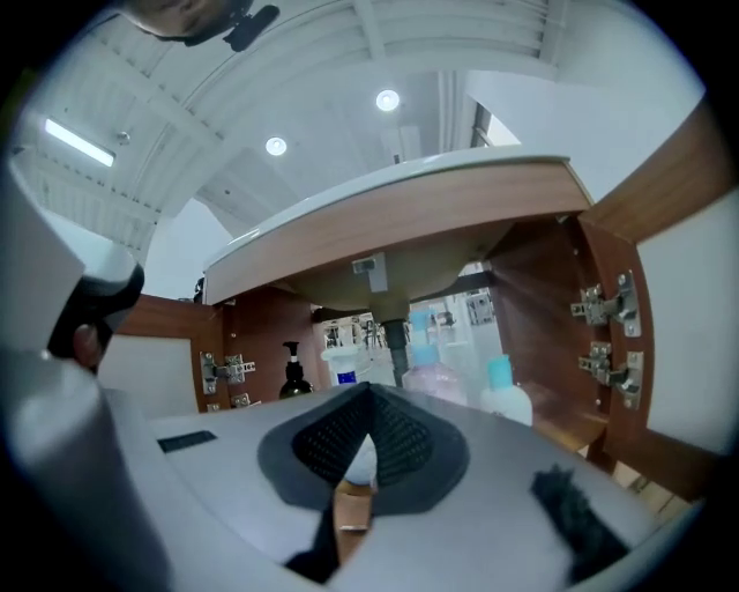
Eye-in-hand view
Operator: please estimate depth for the spot at pixel (241, 278)
Robot: The camera depth at the spot at pixel (241, 278) is 0.20m.
Operator: please estimate depth for the spot at pixel (471, 318)
Robot: The camera depth at the spot at pixel (471, 318) is 4.50m.
Operator: please estimate depth for the spot at pixel (316, 156)
Robot: The camera depth at the spot at pixel (316, 156) is 4.24m.
Operator: please estimate depth for the spot at pixel (297, 156)
Robot: The camera depth at the spot at pixel (297, 156) is 4.07m.
